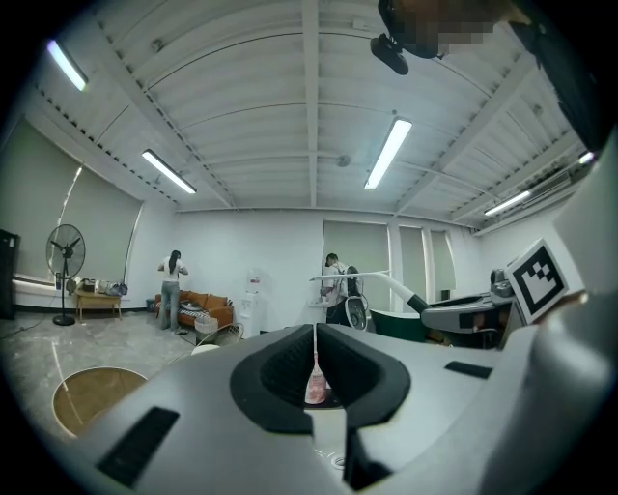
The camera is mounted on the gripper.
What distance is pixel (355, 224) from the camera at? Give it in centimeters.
320.0 centimeters
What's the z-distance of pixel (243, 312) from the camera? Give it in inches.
91.9 inches
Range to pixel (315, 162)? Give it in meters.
1.787 meters
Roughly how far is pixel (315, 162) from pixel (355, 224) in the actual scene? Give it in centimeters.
182.0 centimeters
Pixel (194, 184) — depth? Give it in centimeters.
243.1 centimeters
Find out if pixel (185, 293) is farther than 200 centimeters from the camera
yes
